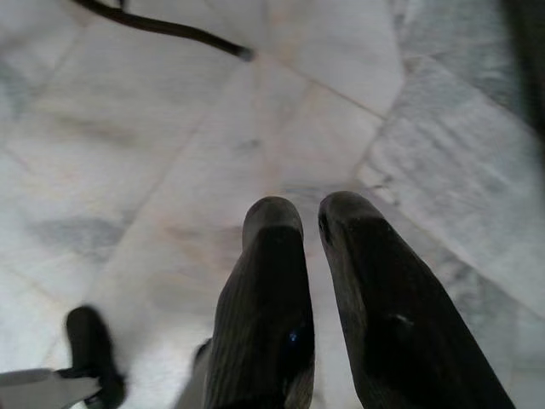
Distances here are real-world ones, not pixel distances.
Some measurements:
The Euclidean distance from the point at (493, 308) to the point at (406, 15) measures 622 millimeters.
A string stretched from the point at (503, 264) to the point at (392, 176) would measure 271 millimeters.
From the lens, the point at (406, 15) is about 731 millimeters away.
